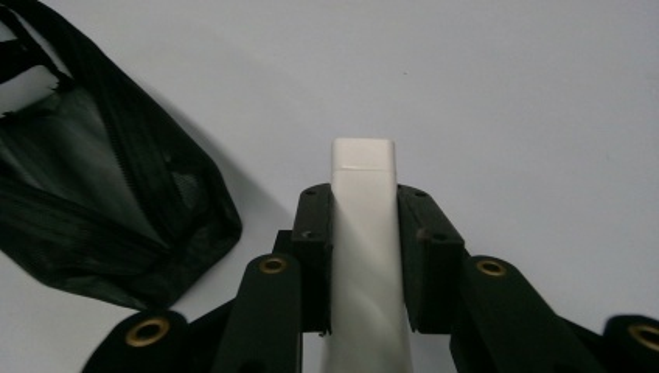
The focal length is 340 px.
Q: the camera and pixel <564, 283> less than 240 mm apart?
A: Yes.
Q: Which is nearer to the camera, would you say: pixel <201, 254> or pixel <428, 128>?
A: Pixel <201, 254>.
Q: Pixel <311, 254> is less than 40 mm from camera, true?
A: No.
Q: Report the depth value at pixel <437, 184>. [mm] A rough figure will do.
A: About 176 mm.
Q: At what distance from the camera does pixel <117, 114> appear (mm)? A rough figure will do.
A: About 119 mm.
